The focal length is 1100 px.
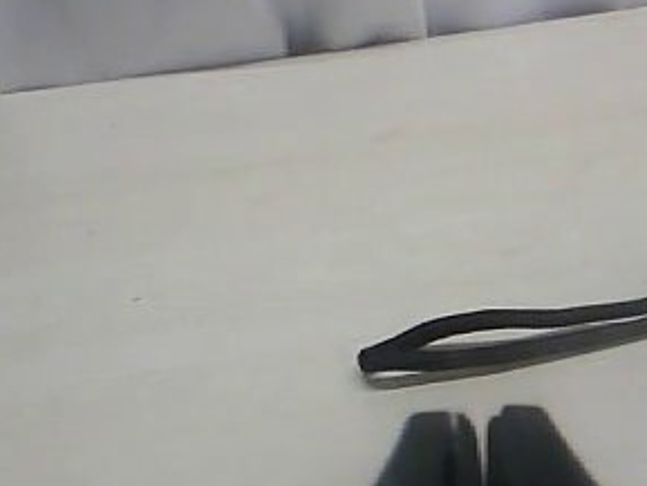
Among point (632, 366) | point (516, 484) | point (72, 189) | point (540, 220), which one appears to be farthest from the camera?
point (72, 189)

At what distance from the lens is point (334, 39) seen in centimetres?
67.8

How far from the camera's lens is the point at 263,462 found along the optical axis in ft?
1.281

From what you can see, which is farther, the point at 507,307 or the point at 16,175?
the point at 16,175

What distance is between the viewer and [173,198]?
55.7 cm

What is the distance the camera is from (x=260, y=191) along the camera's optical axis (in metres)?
0.551

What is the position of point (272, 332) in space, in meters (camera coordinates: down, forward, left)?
(0.036, 0.453, 0.020)

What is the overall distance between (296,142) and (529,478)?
0.499m

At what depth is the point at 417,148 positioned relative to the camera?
56.5cm

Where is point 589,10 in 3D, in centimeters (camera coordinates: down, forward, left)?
(-14.7, 68.0, -16.7)

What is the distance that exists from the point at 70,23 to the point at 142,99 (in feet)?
0.192

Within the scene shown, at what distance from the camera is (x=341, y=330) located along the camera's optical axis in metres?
0.447

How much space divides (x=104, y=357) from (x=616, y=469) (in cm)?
21.1

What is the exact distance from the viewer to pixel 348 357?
43.2 cm

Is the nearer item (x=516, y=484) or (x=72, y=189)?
(x=516, y=484)

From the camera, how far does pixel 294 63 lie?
675 millimetres

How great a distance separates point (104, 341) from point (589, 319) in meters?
0.197

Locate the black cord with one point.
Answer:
[542, 325]
